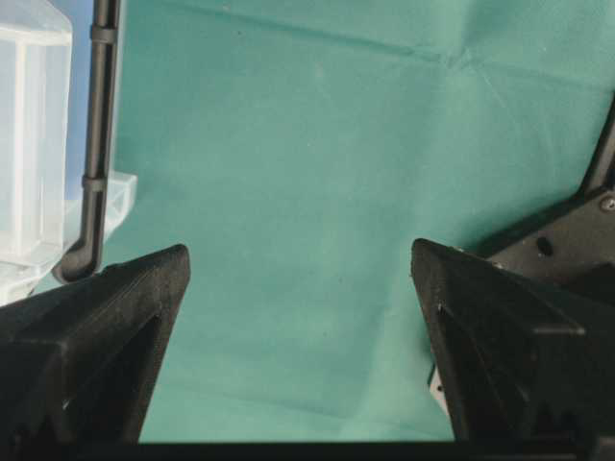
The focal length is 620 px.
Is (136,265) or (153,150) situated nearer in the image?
(136,265)

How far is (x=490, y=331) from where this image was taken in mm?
110

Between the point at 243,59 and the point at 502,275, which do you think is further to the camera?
the point at 243,59

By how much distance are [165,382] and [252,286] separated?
9.6cm

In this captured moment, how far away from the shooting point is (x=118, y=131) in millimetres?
349

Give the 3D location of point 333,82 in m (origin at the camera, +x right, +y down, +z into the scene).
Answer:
(0.016, -0.083, 0.330)

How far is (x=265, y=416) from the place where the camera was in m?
0.42

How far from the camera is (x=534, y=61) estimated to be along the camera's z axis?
1.049 feet

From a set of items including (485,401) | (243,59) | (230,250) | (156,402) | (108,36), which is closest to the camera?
(485,401)

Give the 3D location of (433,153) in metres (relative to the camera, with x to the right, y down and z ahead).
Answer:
(0.071, -0.047, 0.343)

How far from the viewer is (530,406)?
9.7cm

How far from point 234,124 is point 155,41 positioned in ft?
0.19

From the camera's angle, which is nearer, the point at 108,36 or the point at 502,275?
the point at 502,275

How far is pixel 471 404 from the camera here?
0.12 meters

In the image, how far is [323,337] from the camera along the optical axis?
395 mm

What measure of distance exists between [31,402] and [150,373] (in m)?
0.05

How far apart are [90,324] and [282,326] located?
294 millimetres

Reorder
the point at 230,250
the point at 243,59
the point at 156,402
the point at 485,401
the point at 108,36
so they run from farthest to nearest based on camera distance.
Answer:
the point at 156,402 > the point at 230,250 > the point at 243,59 > the point at 108,36 > the point at 485,401

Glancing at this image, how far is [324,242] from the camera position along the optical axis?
0.37 metres

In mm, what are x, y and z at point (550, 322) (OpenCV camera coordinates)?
(37, 13, 94)

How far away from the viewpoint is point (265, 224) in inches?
14.42

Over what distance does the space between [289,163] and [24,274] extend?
174 mm

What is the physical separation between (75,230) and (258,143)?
12.2cm
